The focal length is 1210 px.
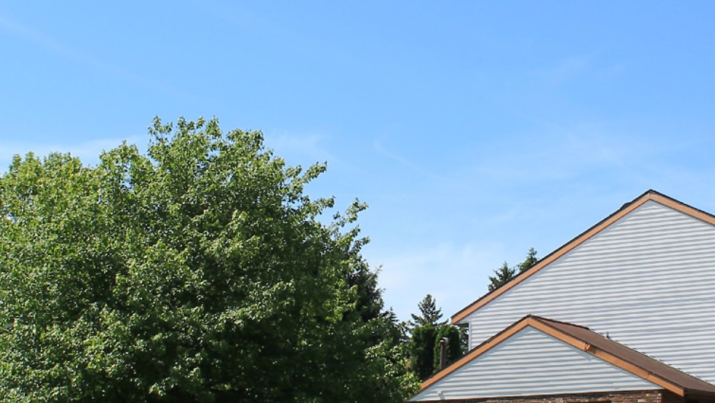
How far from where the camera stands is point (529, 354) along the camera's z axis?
35.4 m

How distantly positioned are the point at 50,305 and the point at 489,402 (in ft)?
46.6

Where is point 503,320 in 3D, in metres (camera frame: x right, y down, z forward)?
(5.21, 4.22, 42.55)

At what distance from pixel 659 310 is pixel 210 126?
58.5 ft

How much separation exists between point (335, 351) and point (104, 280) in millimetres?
5472

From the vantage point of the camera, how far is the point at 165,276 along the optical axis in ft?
85.7

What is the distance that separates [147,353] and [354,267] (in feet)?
32.1

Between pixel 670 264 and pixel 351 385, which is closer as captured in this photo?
pixel 351 385

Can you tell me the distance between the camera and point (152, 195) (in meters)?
27.8

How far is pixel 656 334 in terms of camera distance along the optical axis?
3916 cm

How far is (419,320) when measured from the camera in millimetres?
66890

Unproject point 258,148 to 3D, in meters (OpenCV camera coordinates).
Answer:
(-2.35, -1.27, 29.30)

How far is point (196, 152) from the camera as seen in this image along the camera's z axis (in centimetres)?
2849

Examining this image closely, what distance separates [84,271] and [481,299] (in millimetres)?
19060

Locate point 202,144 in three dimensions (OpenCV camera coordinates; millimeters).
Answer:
(-3600, -1323, 28599)

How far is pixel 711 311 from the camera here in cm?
3812

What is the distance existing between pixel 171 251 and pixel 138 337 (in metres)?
2.03

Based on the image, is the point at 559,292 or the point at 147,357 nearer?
the point at 147,357

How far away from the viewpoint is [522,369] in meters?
35.4

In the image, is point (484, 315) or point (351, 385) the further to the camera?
point (484, 315)

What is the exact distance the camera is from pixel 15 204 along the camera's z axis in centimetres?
3043
